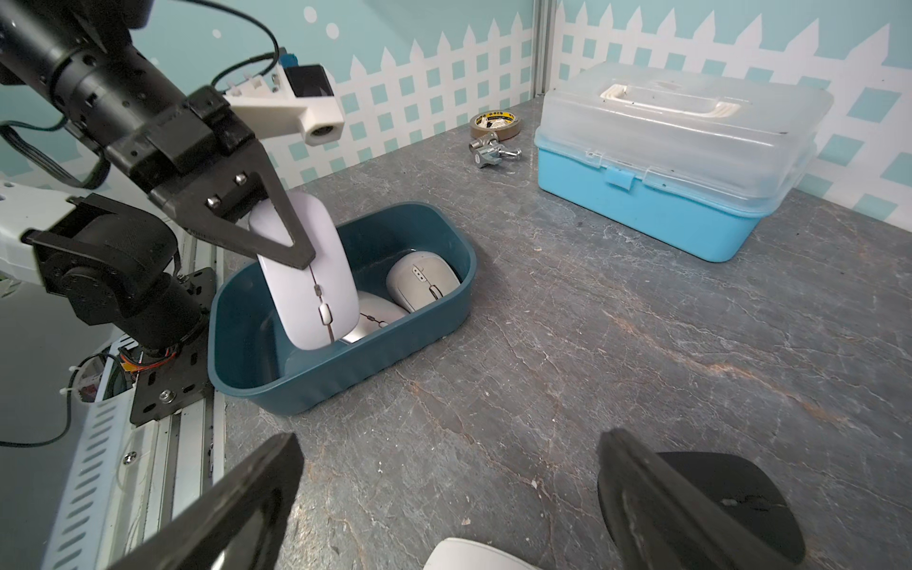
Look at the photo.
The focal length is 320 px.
> What is the two-direction offset between the gripper axis and the storage box at (682, 153)?
right by 228 mm, up by 49 mm
> Camera view: the white mouse at (422, 278) left or right of the gripper?
left
> Which direction and how far sideways to align the fingertips with the grey mouse at (381, 311)?
left by 71 mm
> From the fingertips, how far forward (along the gripper axis) is the storage box at (682, 153)?
273 mm
> How far does the hand have to reach forward to get level with the white mouse at (422, 278)?
232 mm
> Distance of the grey mouse at (381, 311) from the lens?
324 mm
